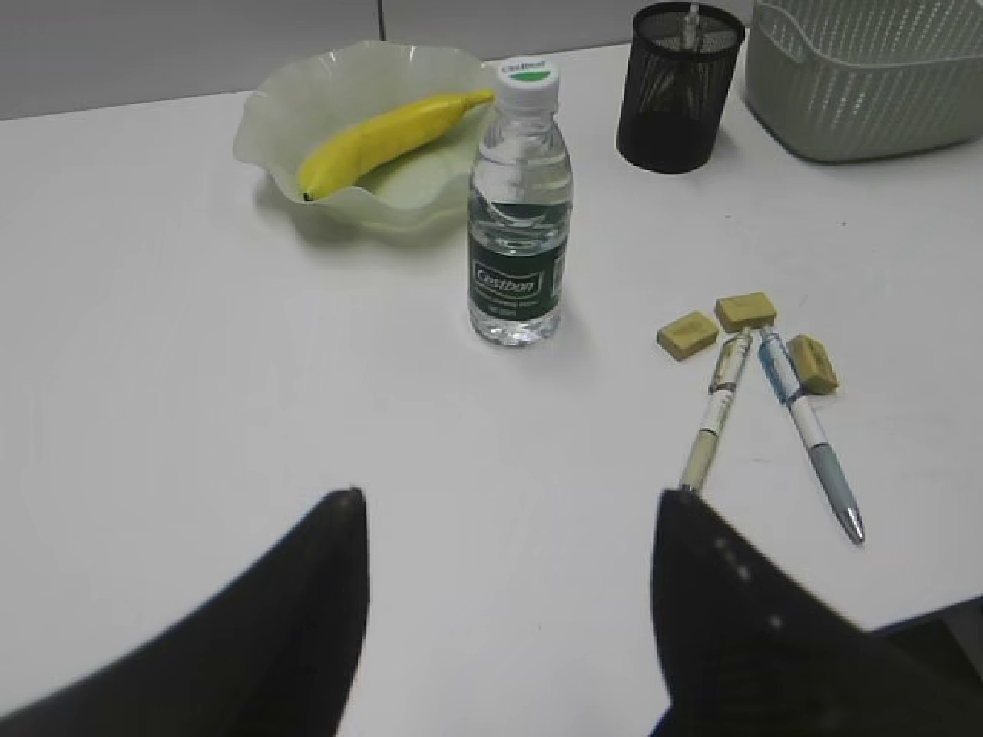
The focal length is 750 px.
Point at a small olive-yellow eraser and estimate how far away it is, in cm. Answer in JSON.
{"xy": [745, 310], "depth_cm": 47.8}
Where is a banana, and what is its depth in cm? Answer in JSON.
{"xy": [397, 131], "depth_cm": 57.1}
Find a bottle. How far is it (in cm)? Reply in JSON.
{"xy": [519, 198], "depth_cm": 39.3}
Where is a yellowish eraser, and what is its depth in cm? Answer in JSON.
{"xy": [695, 330], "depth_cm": 46.7}
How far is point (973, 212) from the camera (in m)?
0.567
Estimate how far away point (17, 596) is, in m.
0.359
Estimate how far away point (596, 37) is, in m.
0.734
